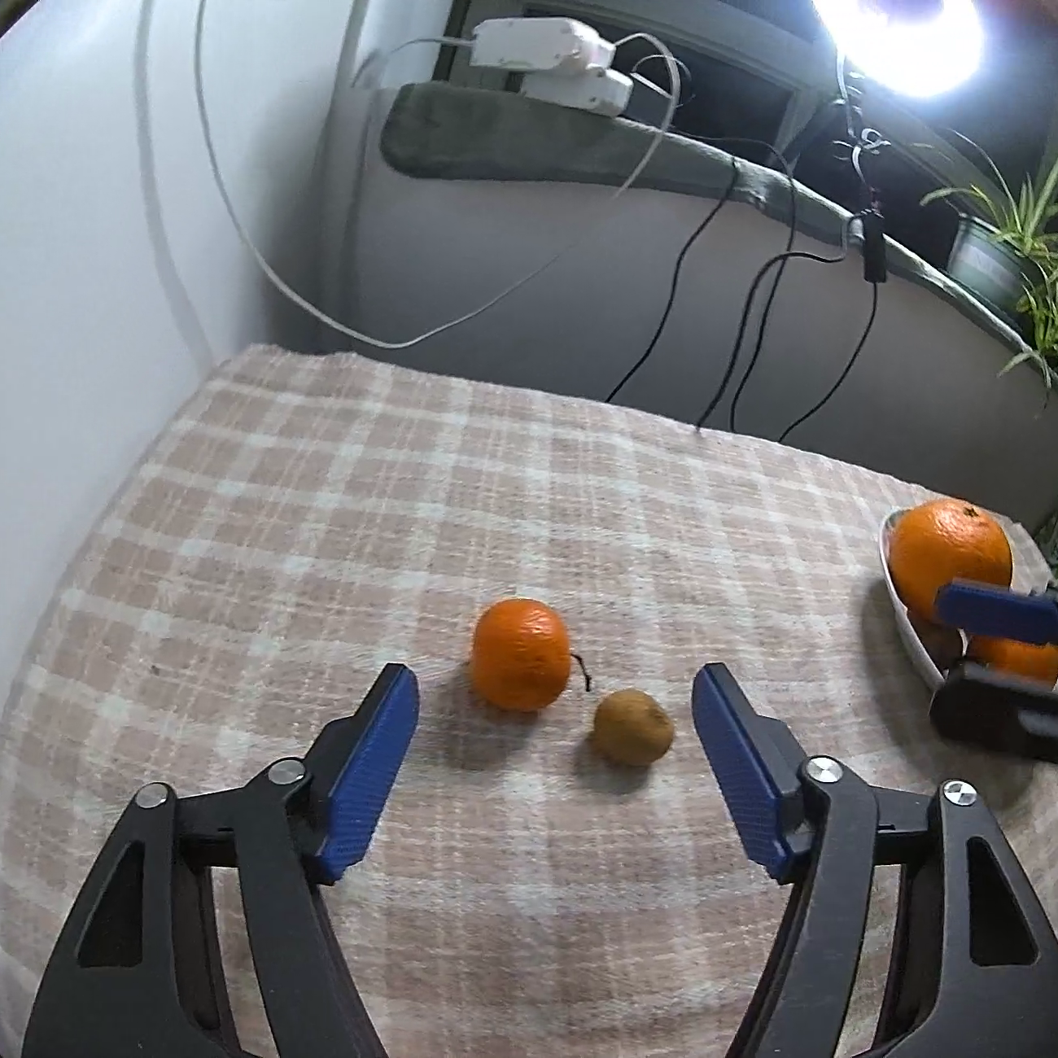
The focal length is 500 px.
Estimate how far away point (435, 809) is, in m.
0.135
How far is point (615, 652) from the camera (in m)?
0.194
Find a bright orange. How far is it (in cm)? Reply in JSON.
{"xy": [522, 640], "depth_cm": 15.1}
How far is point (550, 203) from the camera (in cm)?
34.6
